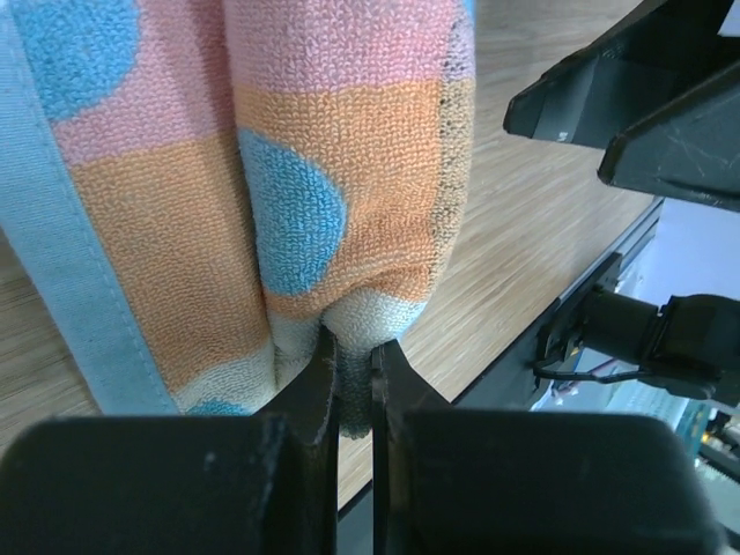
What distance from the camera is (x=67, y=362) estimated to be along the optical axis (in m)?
0.11

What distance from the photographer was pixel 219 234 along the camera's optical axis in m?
0.12

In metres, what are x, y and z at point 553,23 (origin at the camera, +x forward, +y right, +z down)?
(0.253, 0.102, -0.144)

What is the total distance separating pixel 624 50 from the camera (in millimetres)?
175

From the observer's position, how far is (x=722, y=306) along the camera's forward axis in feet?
1.25

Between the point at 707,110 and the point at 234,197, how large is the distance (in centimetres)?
12.5

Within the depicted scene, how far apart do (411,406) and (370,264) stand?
0.05m

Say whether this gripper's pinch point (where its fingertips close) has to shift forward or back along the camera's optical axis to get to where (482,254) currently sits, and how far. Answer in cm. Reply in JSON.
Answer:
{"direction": "forward", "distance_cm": 12.6}

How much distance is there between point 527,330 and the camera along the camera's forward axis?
382mm

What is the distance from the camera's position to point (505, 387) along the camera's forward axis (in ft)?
1.23

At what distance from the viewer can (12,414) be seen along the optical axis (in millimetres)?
108

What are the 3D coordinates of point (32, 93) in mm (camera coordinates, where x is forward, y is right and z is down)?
(85, -64, -35)

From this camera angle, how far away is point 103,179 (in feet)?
0.32

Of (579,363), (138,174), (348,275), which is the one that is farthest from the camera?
(579,363)

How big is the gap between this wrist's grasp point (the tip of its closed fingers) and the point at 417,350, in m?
0.11

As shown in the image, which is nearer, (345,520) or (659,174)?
(345,520)

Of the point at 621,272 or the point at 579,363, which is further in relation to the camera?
the point at 621,272

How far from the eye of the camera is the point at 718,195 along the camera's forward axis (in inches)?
4.95

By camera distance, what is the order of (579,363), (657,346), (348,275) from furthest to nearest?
(579,363), (657,346), (348,275)

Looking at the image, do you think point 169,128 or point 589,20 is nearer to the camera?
point 169,128

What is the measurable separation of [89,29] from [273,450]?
0.10 meters

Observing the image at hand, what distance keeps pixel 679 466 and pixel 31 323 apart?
125mm

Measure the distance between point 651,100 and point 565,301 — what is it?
276mm

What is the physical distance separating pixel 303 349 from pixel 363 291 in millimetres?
33

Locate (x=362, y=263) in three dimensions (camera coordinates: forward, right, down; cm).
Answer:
(12.5, -0.2, -0.5)

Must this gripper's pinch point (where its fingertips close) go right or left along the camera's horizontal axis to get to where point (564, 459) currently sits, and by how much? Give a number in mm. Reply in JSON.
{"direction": "right", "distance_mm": 17}

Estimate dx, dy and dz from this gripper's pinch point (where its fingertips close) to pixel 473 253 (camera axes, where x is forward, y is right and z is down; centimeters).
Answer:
(11.6, 6.3, -3.4)
